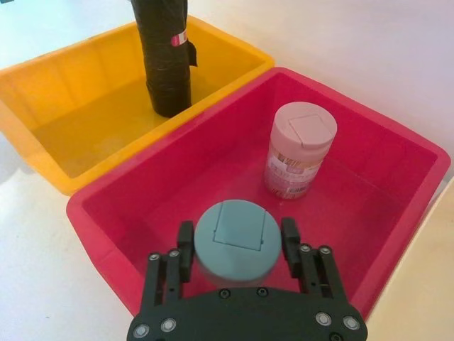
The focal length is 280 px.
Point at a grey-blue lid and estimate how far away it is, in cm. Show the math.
Position in the image: (237, 238)
Edge pixels: (194, 240), (280, 240)
Apparent size = 280 - 194 = 86 px
True size ≈ 4.9 cm
Depth = focal length * true size / apparent size = 280 * 4.9 / 86 = 16.0 cm
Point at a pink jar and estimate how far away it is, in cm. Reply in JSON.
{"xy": [305, 128], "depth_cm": 21.1}
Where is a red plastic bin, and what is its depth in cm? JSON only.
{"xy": [364, 202], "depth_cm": 26.6}
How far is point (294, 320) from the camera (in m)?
0.100
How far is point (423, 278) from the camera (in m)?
0.228
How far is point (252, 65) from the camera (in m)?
0.304
